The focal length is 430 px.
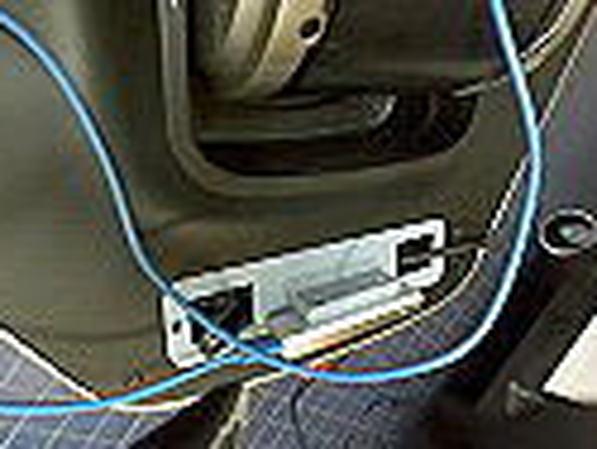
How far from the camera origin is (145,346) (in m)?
0.220

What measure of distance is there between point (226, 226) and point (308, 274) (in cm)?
6.6

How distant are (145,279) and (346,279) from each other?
0.122 m

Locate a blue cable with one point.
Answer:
(107, 169)

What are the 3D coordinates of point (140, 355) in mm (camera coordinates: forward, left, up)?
(220, 82, -69)

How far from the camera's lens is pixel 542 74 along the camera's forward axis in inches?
13.68

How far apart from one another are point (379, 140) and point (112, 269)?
0.188 m

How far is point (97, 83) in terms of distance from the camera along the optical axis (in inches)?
7.08

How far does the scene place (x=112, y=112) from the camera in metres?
0.184

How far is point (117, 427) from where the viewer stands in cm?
60.8

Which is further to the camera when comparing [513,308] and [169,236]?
[513,308]

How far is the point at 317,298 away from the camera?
9.83 inches

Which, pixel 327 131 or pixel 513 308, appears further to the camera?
pixel 513 308

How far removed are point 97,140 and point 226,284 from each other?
0.324 ft

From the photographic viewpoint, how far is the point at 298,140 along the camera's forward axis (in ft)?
0.923

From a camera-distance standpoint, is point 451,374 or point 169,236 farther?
point 451,374

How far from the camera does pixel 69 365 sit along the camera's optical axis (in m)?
0.201

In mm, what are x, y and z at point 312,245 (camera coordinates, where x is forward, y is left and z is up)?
(265, -9, -13)
